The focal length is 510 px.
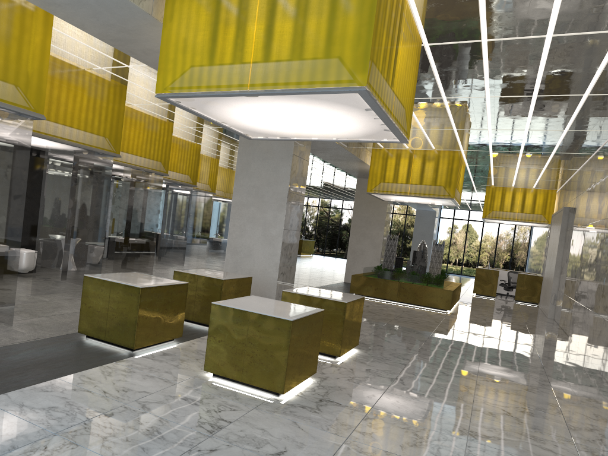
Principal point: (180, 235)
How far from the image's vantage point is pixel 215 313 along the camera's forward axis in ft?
25.0

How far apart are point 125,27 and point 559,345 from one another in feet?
48.1

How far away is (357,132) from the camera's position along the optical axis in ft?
28.0

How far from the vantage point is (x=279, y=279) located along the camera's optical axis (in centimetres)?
1362

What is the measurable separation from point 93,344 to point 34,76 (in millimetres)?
4839

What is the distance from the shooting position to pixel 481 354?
11.8m

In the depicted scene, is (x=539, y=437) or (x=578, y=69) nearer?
(x=539, y=437)

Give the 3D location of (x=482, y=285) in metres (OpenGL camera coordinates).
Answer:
(16.01, -2.67, -26.92)

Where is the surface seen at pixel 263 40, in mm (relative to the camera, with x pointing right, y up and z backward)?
(1106, 2584, -6692)

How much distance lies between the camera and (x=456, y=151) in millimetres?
18310

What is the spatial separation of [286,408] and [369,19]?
5009 mm

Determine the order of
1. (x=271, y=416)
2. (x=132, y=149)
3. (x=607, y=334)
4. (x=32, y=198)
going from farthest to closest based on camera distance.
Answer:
(x=132, y=149)
(x=32, y=198)
(x=607, y=334)
(x=271, y=416)

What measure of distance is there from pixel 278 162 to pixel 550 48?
6327mm

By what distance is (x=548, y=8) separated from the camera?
7.13m

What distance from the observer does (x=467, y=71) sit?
1003cm

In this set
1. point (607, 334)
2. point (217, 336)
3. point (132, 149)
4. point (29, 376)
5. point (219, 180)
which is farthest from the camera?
point (219, 180)

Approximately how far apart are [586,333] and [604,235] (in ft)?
8.79

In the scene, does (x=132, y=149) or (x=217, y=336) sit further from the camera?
(x=132, y=149)

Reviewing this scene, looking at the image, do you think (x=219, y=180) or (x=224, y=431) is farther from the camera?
(x=219, y=180)

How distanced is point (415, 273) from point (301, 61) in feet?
52.6

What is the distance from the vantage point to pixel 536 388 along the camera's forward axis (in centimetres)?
935

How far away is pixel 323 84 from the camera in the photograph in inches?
246

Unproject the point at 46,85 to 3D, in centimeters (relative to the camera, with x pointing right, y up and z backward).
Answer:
(-245, 275, -925)
